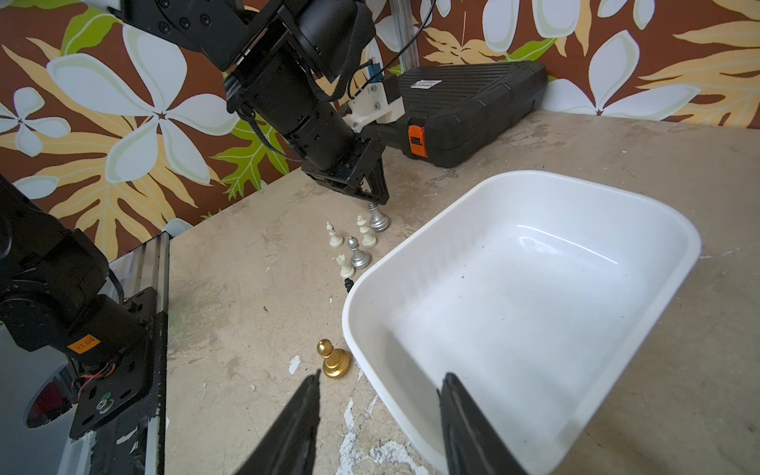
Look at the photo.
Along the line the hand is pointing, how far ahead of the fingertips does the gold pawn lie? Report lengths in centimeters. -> ~10.6 centimeters
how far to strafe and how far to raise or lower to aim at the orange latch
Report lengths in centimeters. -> right: 6.3 centimeters, up: 1.9 centimeters
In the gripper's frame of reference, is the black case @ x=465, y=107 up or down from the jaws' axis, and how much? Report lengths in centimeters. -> up: 6.9 centimeters
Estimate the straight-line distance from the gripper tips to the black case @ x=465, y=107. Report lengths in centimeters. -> ~42.3 centimeters
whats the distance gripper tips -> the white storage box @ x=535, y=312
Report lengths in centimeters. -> ~19.6 centimeters
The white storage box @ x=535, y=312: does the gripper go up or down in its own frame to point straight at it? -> down
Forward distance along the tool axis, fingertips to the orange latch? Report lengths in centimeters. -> ~41.6 centimeters
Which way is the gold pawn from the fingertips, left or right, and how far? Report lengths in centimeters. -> left: 4.1 centimeters
